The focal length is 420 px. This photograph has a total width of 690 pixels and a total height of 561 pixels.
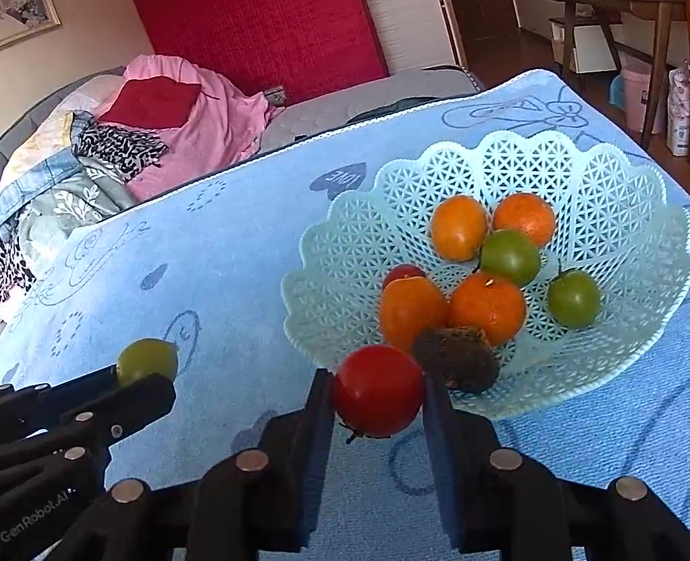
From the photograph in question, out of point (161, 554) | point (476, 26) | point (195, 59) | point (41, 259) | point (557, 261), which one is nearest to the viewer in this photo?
point (161, 554)

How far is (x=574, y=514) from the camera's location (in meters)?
0.063

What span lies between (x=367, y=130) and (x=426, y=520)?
1.516ft

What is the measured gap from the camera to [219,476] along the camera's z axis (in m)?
0.075

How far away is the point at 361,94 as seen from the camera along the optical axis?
77.47 inches

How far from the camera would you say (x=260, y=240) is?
38.1 centimetres

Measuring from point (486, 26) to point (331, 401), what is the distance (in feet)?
18.128

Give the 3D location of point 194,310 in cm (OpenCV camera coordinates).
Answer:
(-12.9, 2.5, 33.9)

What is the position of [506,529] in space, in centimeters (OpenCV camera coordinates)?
(2.9, 4.6, 6.2)

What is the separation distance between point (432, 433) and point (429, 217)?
0.209 metres

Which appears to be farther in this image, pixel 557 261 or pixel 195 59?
pixel 195 59

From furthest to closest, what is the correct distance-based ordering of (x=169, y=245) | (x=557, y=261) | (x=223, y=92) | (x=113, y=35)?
1. (x=113, y=35)
2. (x=223, y=92)
3. (x=169, y=245)
4. (x=557, y=261)

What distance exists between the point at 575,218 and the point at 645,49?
8.255 feet

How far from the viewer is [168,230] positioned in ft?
1.571

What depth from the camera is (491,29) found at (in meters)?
4.287

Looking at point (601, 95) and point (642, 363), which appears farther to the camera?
point (601, 95)

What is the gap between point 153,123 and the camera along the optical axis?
62.60 inches

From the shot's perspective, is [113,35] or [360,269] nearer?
[360,269]

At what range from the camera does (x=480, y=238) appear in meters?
0.248

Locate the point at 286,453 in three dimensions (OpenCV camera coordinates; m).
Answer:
(-0.013, 0.038, 0.085)

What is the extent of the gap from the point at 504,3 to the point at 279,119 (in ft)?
13.133

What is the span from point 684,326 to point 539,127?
0.263m

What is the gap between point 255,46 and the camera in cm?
275.3
